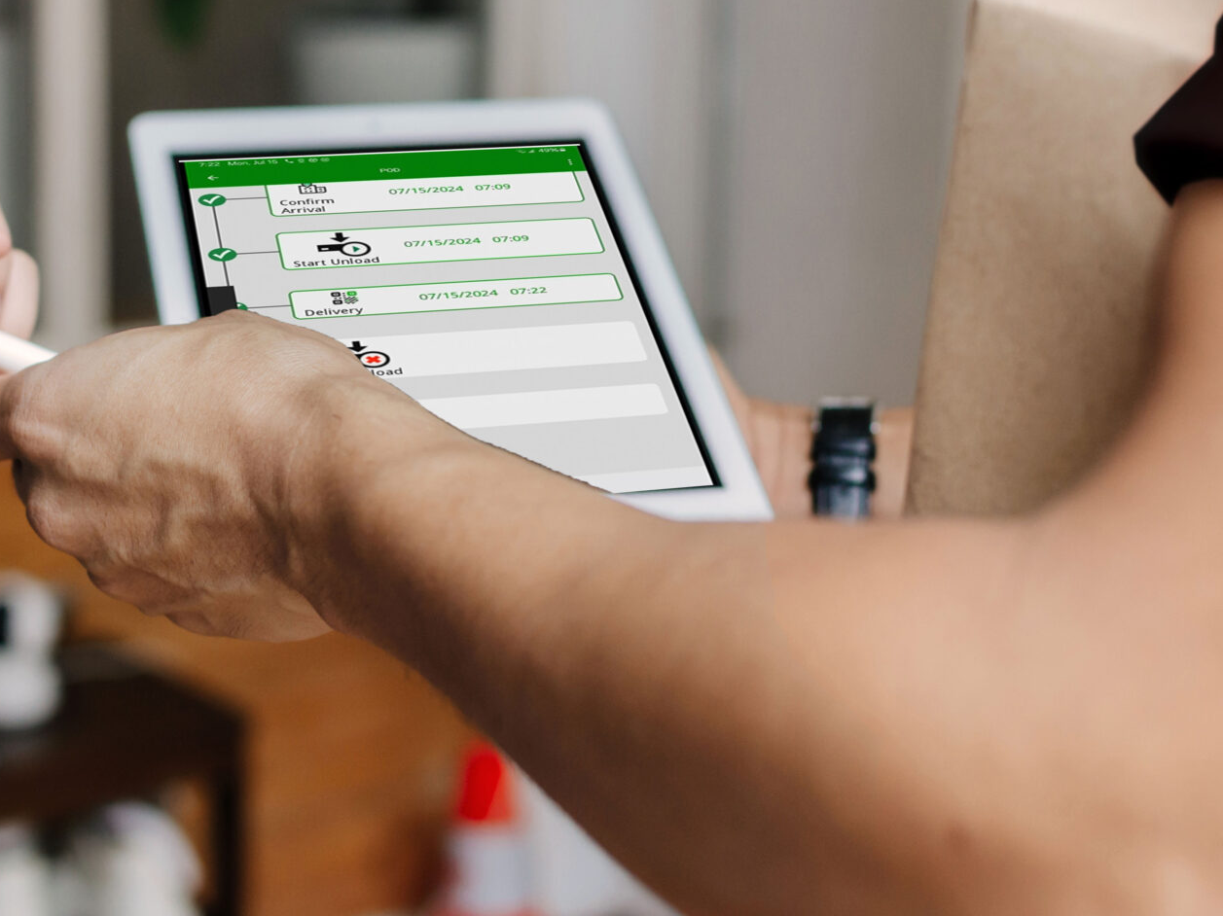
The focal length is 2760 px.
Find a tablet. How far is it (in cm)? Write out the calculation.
Position in the image: (459, 279)
Edge pixels: (133, 123), (762, 487)
Span in pixels = sqrt((762 - 133)^2 + (487 - 123)^2) = 727 px
True span: about 27.8 cm
Distance from the camera = focal length * true span / span in pixels = 2760 * 27.8 / 727 = 105.5 cm
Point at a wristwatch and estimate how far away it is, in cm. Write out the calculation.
Position in the image: (842, 459)
Edge pixels: (840, 516), (845, 397)
Span in pixels = sqrt((845 - 840)^2 + (516 - 397)^2) = 119 px
True span: about 4.9 cm
Distance from the camera = focal length * true span / span in pixels = 2760 * 4.9 / 119 = 113.6 cm
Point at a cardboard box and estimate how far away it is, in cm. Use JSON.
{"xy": [1049, 230], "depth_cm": 100.2}
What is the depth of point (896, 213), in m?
2.154
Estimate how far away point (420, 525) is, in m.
0.875
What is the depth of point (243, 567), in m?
0.956
